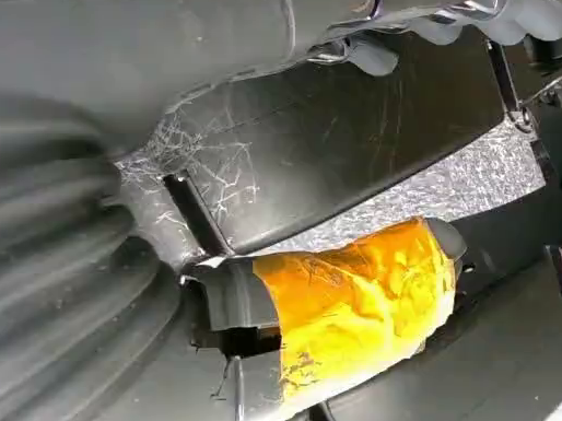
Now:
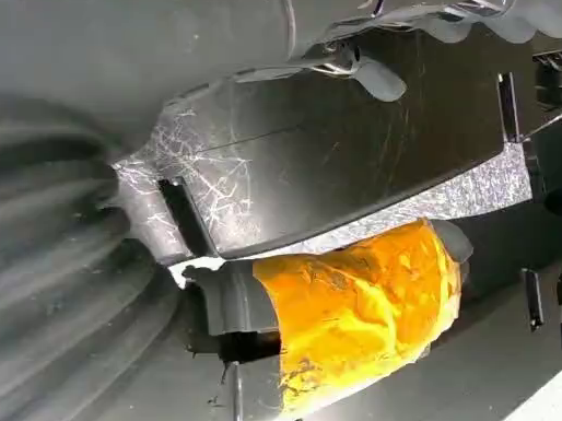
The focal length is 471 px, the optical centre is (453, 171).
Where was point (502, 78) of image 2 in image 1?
[491, 46]
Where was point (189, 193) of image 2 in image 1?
[194, 185]
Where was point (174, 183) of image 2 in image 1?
[179, 178]
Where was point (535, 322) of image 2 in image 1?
out of view
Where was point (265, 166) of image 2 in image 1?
[266, 149]
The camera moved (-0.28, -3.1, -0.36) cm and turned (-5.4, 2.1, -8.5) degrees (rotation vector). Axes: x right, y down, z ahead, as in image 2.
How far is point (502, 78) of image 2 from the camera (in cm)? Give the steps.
Match in image 1: (491, 46)
Lens distortion: small
Without the rotation = (491, 46) rotated by (5.4, -2.1, 8.5) degrees = (496, 4)
Shift in y = 4 - 78 = -74 px
Pixels from centre = 4 - 171 = -167 px
Depth = (focal length * move down - pixels from centre * move ahead) / shift = (471 * (-3.1) - (-167) * (-0.36)) / (-74) = (-1460.1 - 60.12) / (-74) = -1520.22 / (-74) = 20.5 cm
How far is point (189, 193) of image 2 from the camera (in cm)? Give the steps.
Match in image 1: (194, 185)
Lens distortion: small
Without the rotation = (194, 185) rotated by (5.4, -2.1, 8.5) degrees = (174, 100)
Shift in y = 100 - 193 = -93 px
Pixels from centre = 100 - 171 = -71 px
Depth = (focal length * move down - pixels from centre * move ahead) / shift = (471 * (-3.1) - (-71) * (-0.36)) / (-93) = (-1460.1 - 25.56) / (-93) = -1485.66 / (-93) = 16.0 cm
